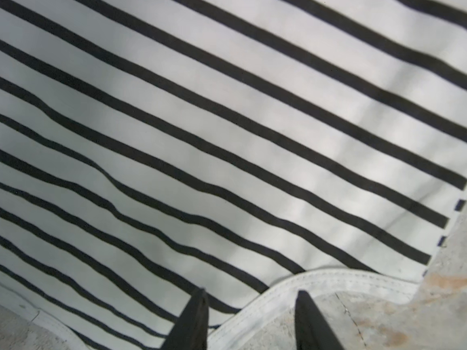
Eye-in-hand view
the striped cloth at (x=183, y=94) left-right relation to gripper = left
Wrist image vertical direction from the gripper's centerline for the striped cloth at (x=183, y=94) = up
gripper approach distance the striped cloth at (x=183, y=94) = 67 mm
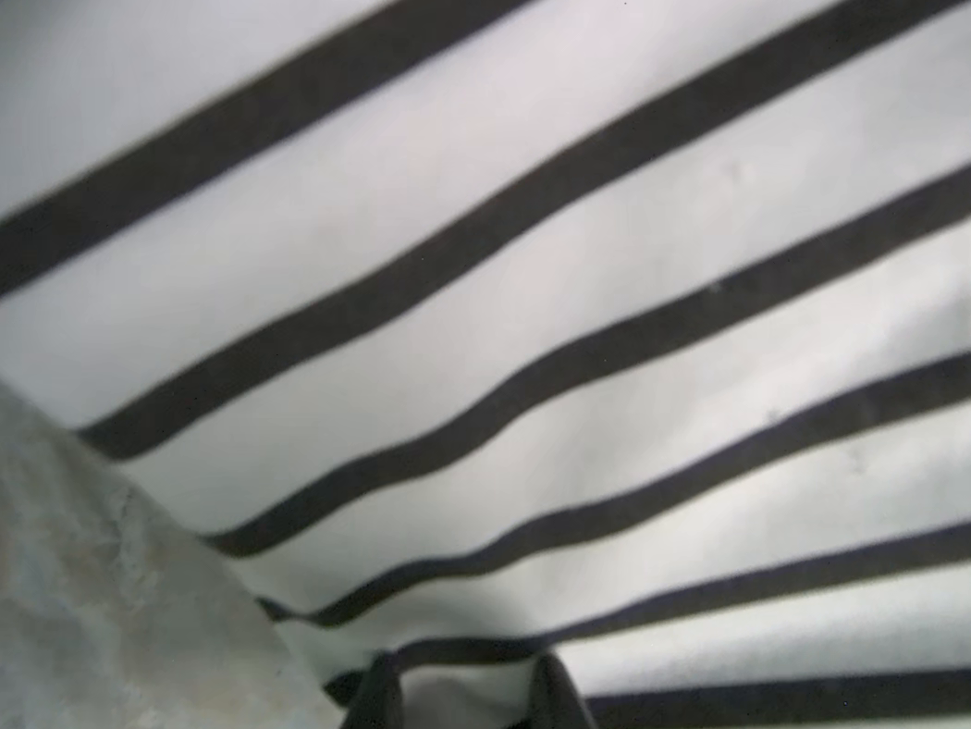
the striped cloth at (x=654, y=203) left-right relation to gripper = right
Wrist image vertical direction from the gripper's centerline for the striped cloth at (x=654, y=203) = up
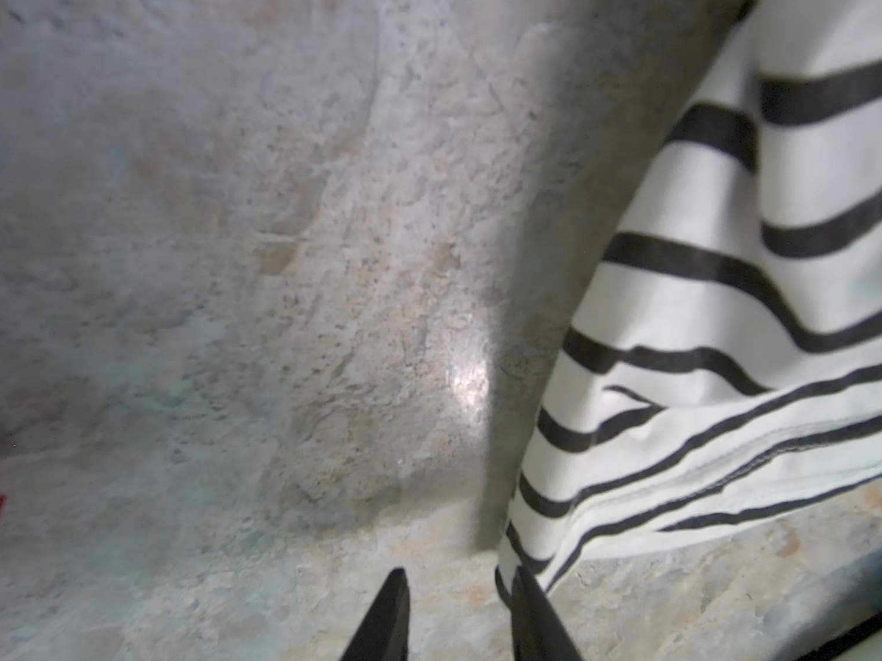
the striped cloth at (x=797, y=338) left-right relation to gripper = right
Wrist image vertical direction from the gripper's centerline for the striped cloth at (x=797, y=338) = up
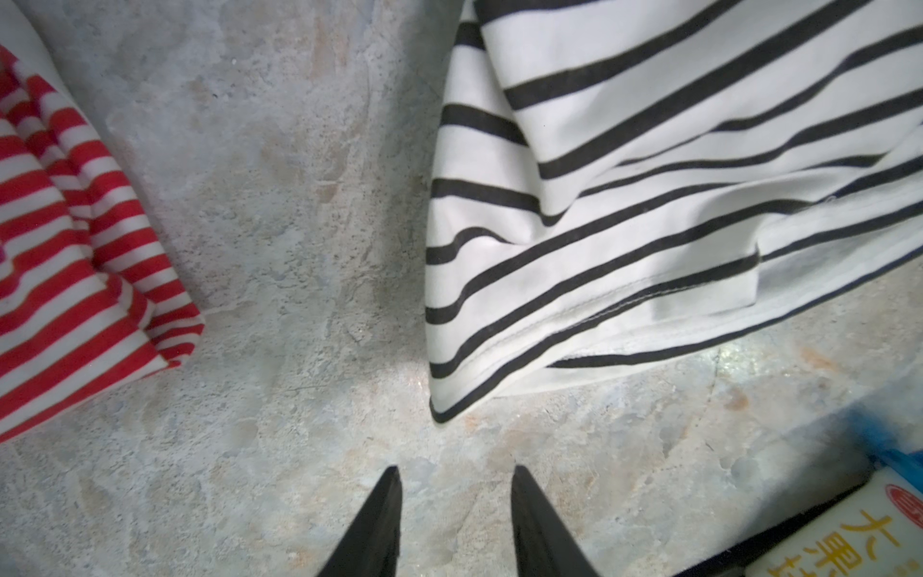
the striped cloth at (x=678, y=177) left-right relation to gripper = right
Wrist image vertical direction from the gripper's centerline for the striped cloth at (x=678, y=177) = up
